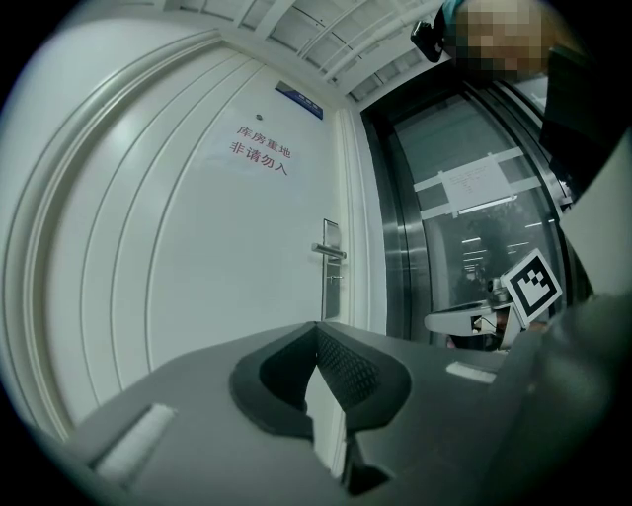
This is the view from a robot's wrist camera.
camera-nearest of the spot at (x=355, y=269) and the spot at (x=304, y=265): The spot at (x=304, y=265)
farther from viewpoint the spot at (x=263, y=229) vs the spot at (x=329, y=351): The spot at (x=263, y=229)
depth margin the spot at (x=367, y=247) over the spot at (x=231, y=234): 23.3 centimeters
camera-to-spot at (x=210, y=132) distance: 28.8 centimeters
point-to-point distance the spot at (x=329, y=351)–the spot at (x=355, y=269): 42.8 centimeters
d(the spot at (x=367, y=247), the spot at (x=263, y=229)): 37.4 centimeters
